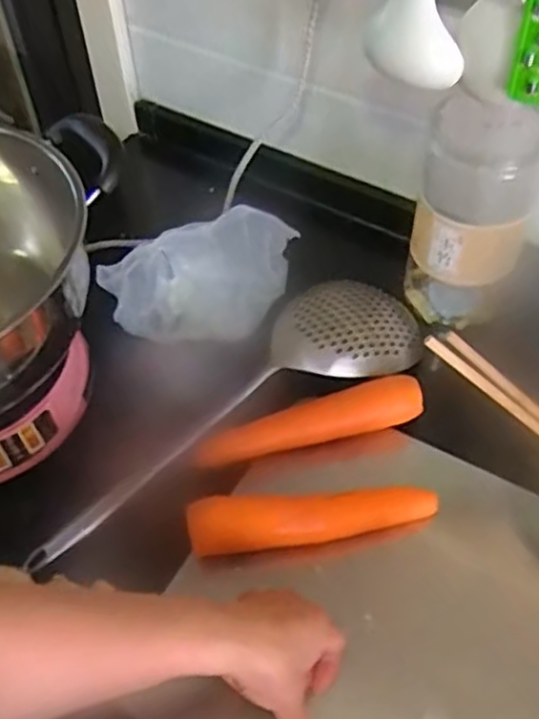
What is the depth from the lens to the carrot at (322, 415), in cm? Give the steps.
Edge pixels: (197, 450), (423, 393)
True size parallel to the image plane ≈ 19.5 cm
Apparent size = √((423 - 197)² + (450 - 393)²) = 233 px
Focal length ≈ 710 px
Depth = focal length × true size / apparent size = 710 × 19.5 / 233 = 59.4 cm
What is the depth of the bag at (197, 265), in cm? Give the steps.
Edge pixels: (116, 300), (300, 235)
True size parallel to the image plane ≈ 18.5 cm
Apparent size = √((300 - 116)² + (300 - 235)²) = 195 px
Depth = focal length × true size / apparent size = 710 × 18.5 / 195 = 67.4 cm
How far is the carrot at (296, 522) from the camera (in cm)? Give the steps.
Edge pixels: (187, 528), (437, 506)
True size parallel to the image plane ≈ 19.1 cm
Apparent size = √((437 - 187)² + (528 - 506)²) = 251 px
Depth = focal length × true size / apparent size = 710 × 19.1 / 251 = 54.0 cm
